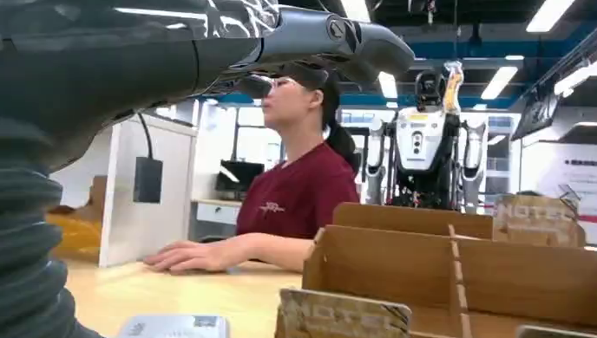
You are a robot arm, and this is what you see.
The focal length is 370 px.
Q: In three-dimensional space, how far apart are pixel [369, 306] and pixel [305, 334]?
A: About 3.6 cm apart.
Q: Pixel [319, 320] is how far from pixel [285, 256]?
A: Somewhere around 49.4 cm.
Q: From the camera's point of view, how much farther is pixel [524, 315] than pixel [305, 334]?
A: 7.5 cm behind.
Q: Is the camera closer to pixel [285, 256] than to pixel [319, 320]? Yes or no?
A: No
